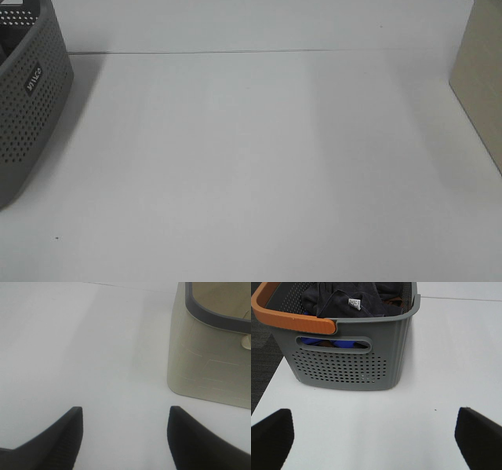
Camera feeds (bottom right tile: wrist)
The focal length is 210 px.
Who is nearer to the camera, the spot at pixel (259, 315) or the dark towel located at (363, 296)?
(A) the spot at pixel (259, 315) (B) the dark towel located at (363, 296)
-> A
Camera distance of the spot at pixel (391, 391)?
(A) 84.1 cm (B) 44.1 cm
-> B
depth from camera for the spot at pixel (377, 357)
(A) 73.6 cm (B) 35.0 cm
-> B
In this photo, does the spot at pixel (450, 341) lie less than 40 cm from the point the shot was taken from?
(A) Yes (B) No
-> B
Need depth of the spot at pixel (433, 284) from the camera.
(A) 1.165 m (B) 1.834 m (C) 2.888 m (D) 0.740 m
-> D
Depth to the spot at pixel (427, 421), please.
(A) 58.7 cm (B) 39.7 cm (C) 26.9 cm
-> B
